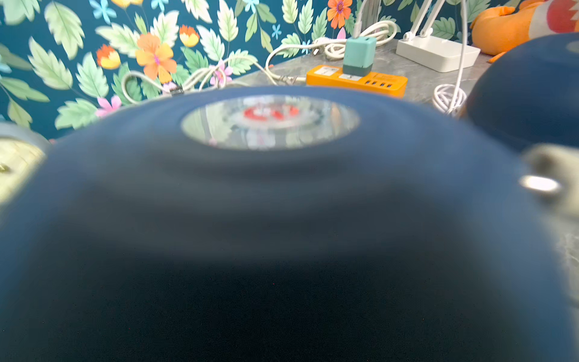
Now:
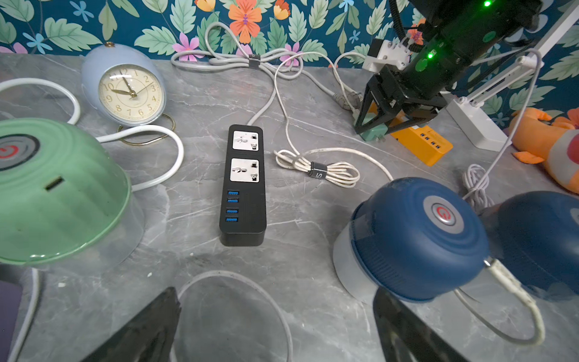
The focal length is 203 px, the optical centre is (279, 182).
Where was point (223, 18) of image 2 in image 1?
[134, 67]
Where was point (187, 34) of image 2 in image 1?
[105, 97]
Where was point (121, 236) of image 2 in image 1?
out of view
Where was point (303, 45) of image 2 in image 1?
[228, 60]
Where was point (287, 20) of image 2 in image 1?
[199, 43]
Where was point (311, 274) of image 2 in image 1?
hidden
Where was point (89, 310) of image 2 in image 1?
out of view
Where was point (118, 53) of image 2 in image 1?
out of view
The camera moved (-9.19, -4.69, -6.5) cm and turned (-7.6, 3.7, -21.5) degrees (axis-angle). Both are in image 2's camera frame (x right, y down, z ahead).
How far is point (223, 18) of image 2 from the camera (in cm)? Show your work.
Same point in image 1: (134, 67)
Lens distortion: small, but non-square pixels can throw off triangulation
Depth ~ 41.3 cm
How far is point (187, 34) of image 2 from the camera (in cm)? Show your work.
Same point in image 1: (105, 97)
Lens distortion: small, but non-square pixels can throw off triangulation
Depth ~ 41.9 cm
